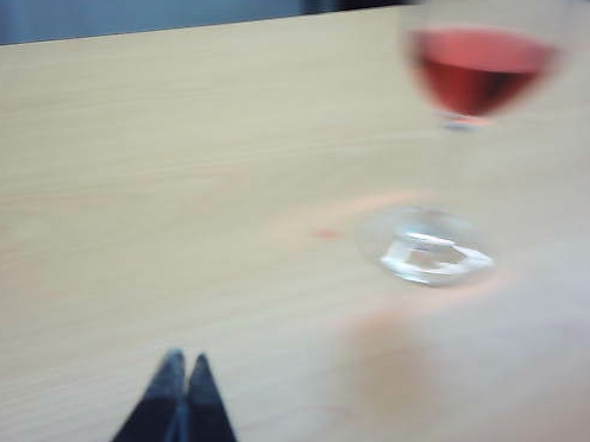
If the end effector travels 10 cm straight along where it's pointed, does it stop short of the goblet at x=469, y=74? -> yep
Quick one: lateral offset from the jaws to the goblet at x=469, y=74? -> 113 mm right.
